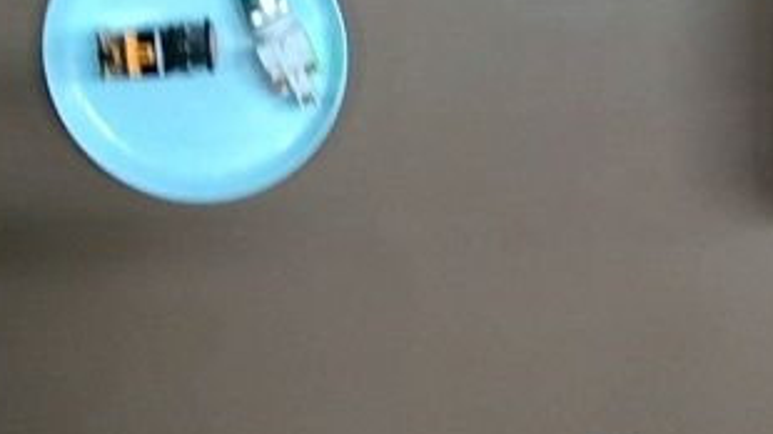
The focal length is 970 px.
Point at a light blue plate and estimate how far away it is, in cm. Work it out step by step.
Pixel: (203, 135)
Edge pixels: (43, 51), (347, 51)
Size in the image = 347 - 43 = 304 px
True size ≈ 18.6 cm
Depth = focal length * true size / size in the image = 970 * 18.6 / 304 = 59.3 cm
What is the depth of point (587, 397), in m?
0.675
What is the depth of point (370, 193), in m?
0.632
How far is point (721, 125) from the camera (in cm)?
63.2
